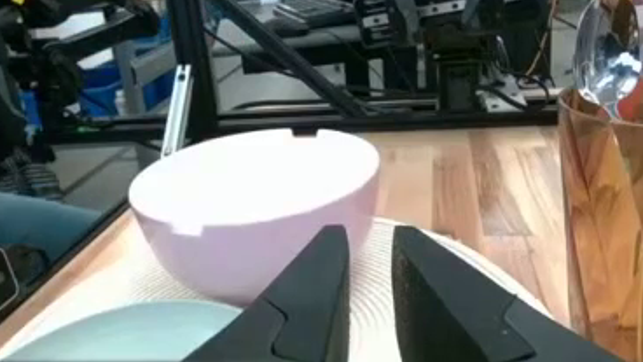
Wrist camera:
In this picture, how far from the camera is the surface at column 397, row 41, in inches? Close to 23.2 inches.
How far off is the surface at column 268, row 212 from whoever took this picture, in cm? The camera is 49.9 centimeters from the surface at column 268, row 212.
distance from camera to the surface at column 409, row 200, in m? Roughly 0.581 meters.
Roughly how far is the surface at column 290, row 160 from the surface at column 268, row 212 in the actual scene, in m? Approximately 0.050 meters.
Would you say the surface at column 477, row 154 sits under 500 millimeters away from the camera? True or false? False
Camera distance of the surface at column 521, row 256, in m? About 0.458 meters from the camera.
